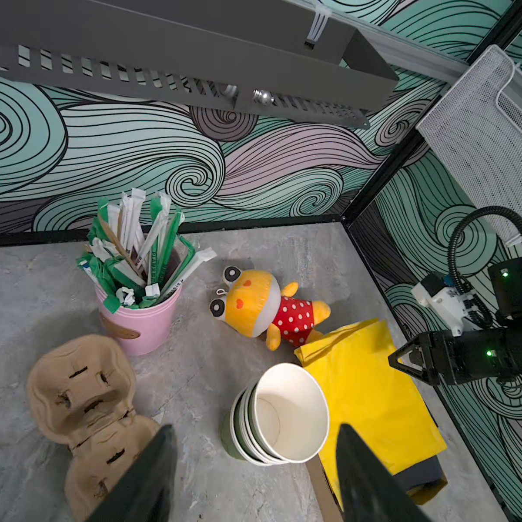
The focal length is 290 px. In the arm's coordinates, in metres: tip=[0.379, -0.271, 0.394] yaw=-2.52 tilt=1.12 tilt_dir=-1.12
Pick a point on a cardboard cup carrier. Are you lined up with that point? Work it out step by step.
Cardboard cup carrier: pixel (81, 379)
Where the gripper would land, going straight down: (159, 483)
Error right in the picture ≈ -0.121 m
Error up in the picture ≈ 0.106 m
Picture right, in the arm's axes = (cos(yaw), sin(yaw)) = (cos(-2.52), sin(-2.52)) = (-0.813, -0.582)
Picture up, in the arm's axes = (-sin(yaw), cos(yaw)) = (0.582, -0.813)
Move = error right · picture right + error up · picture up = -0.121 · (-0.813, -0.582) + 0.106 · (0.582, -0.813) = (0.160, -0.016) m
New position = tip + move = (0.379, -0.271) + (0.160, -0.016) = (0.539, -0.287) m
Distance to move = √(0.160² + (-0.016)²) = 0.161 m
Lined up (within 0.02 m)? 0.161 ≥ 0.02, so no
